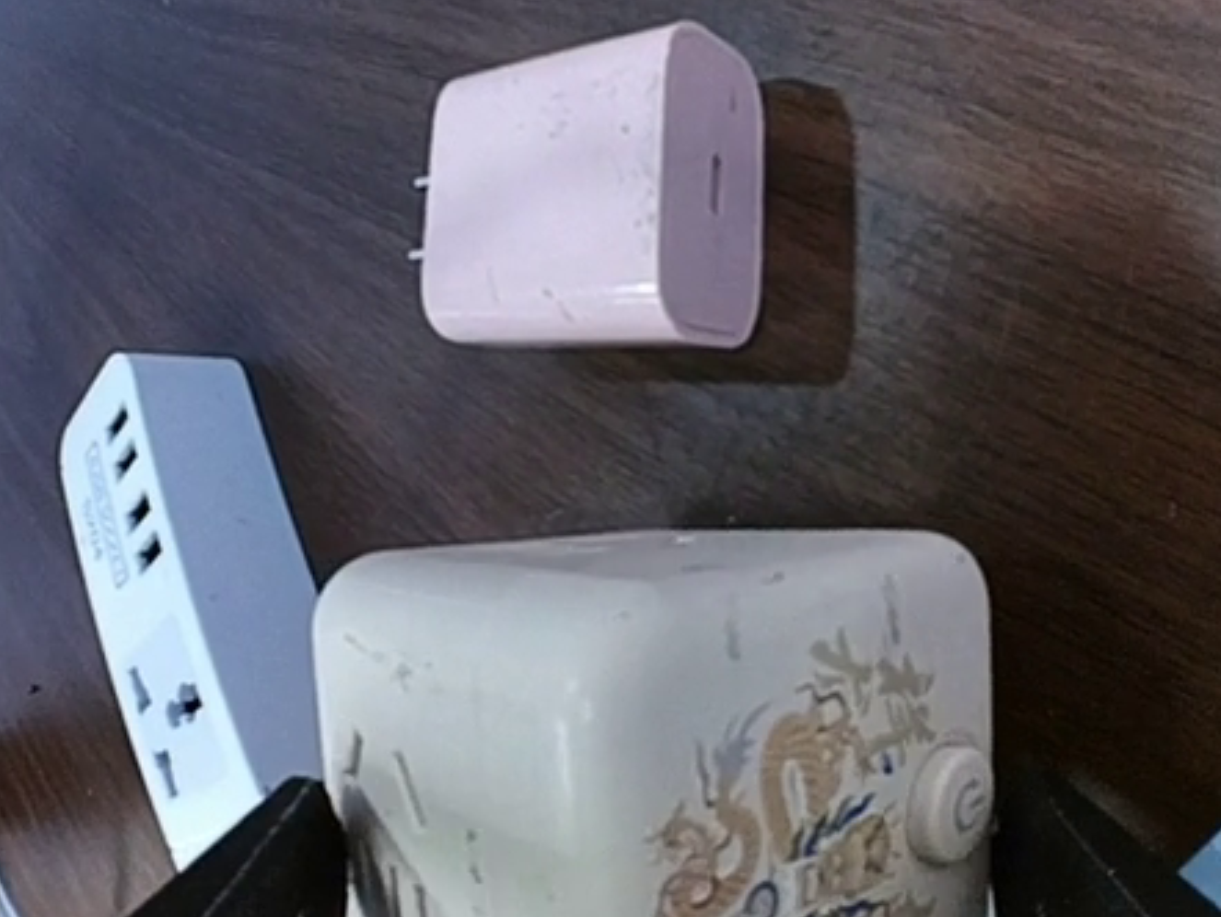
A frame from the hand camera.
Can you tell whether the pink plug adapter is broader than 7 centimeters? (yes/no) No.
